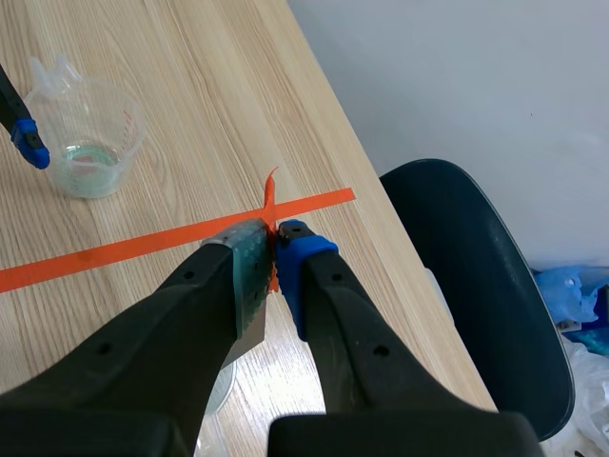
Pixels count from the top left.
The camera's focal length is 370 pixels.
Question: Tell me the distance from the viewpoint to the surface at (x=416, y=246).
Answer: 58.2 cm

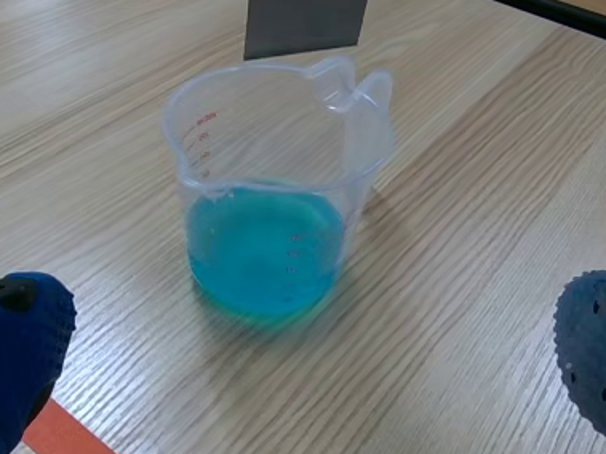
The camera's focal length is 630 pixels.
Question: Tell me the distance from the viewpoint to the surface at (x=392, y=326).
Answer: 29.9 cm

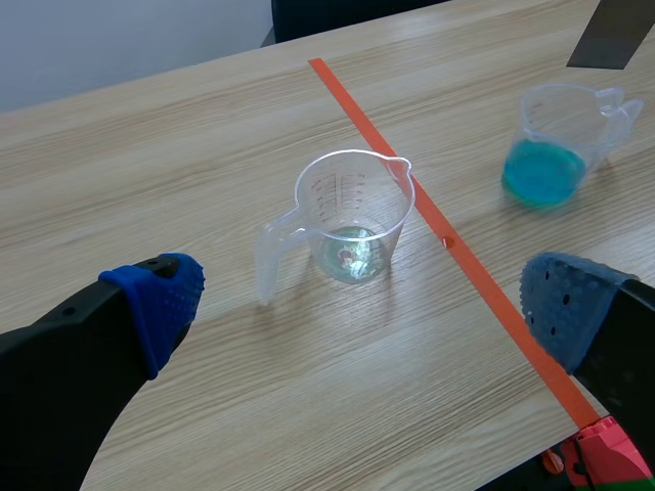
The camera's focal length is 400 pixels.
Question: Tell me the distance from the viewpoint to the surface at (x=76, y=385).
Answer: 7.2 cm

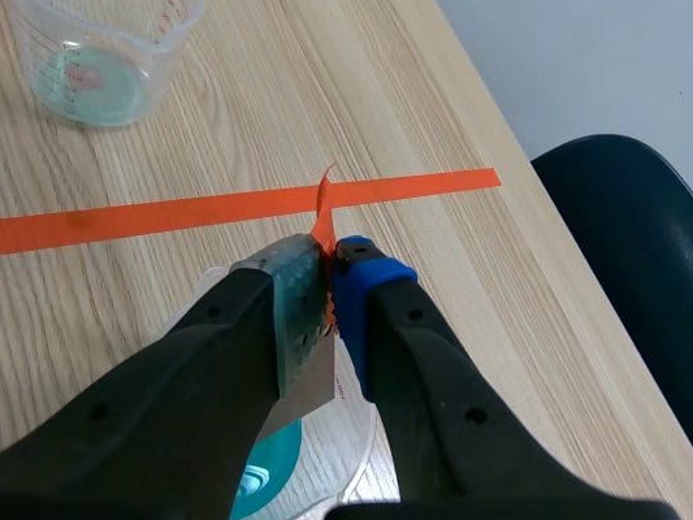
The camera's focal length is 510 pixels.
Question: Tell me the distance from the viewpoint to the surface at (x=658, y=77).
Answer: 90.8 cm

